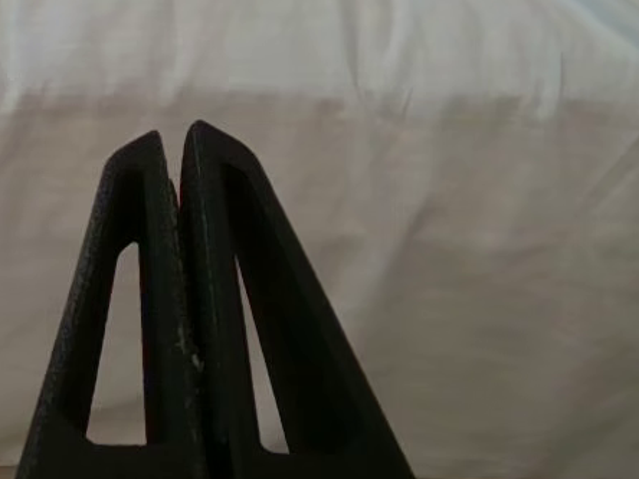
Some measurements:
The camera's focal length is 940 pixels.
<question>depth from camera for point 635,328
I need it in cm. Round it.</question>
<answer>43 centimetres</answer>
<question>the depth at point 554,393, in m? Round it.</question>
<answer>0.45 metres</answer>
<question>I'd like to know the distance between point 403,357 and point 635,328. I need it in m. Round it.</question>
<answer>0.09 metres</answer>
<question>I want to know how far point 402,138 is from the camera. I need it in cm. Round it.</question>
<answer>36 centimetres</answer>
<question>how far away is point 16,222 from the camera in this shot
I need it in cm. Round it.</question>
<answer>35 centimetres</answer>
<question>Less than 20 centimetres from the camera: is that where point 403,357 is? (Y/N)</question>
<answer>N</answer>
